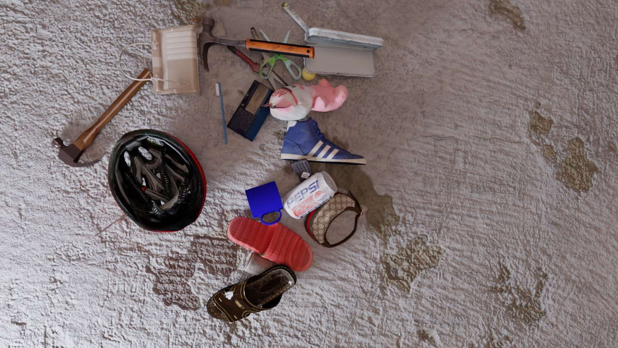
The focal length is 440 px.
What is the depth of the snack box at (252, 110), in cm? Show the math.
Edge pixels: (267, 86), (239, 134)
Real span parallel to the image plane ≈ 15.1 cm
Span in the image = √((267 - 239)² + (134 - 86)²) = 56 px
Depth = focal length × real span / span in the image = 440 × 15.1 / 56 = 118.6 cm
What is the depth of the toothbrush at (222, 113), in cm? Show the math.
Edge pixels: (216, 82), (226, 143)
Real span parallel to the image plane ≈ 16.7 cm
Span in the image = √((226 - 216)² + (143 - 82)²) = 62 px
Depth = focal length × real span / span in the image = 440 × 16.7 / 62 = 118.5 cm
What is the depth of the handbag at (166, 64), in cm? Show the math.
Edge pixels: (118, 59), (198, 59)
Real span parallel to the image plane ≈ 20.7 cm
Span in the image = 198 - 118 = 80 px
Depth = focal length × real span / span in the image = 440 × 20.7 / 80 = 113.8 cm
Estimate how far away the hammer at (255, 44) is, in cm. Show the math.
Edge pixels: (201, 23), (314, 55)
Real span parallel to the image plane ≈ 30.8 cm
Span in the image = √((314 - 201)² + (55 - 23)²) = 117 px
Depth = focal length × real span / span in the image = 440 × 30.8 / 117 = 115.8 cm
